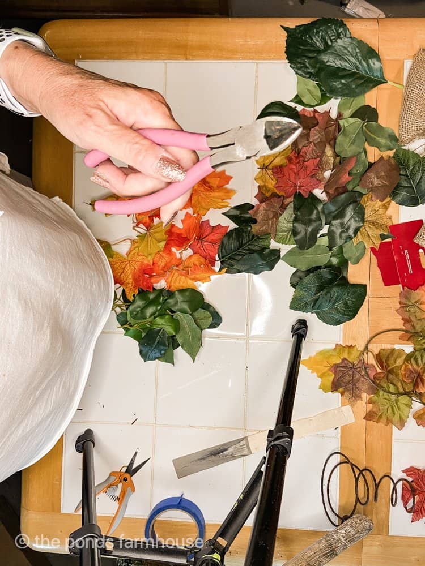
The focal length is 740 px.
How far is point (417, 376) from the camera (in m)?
1.122
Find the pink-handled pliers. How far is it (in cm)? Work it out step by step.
Position in the image: (220, 155)
Edge pixels: (96, 202), (296, 123)
Size in the image = √((296 - 96)² + (202 - 123)²) = 215 px
Actual size ≈ 22.3 cm
Distance = focal length × actual size / size in the image = 740 × 22.3 / 215 = 76.8 cm
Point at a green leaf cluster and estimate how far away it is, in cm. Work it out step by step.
Position in the image: (166, 321)
Edge pixels: (118, 321), (221, 321)
Size in the image = 221 - 118 = 103 px
Actual size ≈ 16.1 cm
Distance = focal length × actual size / size in the image = 740 × 16.1 / 103 = 115.7 cm
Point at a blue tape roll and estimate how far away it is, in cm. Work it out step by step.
Position in the image: (177, 507)
Edge pixels: (147, 518), (202, 512)
Size in the image = √((202 - 147)² + (518 - 512)²) = 55 px
Actual size ≈ 8.4 cm
Distance = focal length × actual size / size in the image = 740 × 8.4 / 55 = 113.0 cm
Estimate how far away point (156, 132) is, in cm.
77.8
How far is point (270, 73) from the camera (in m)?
1.141
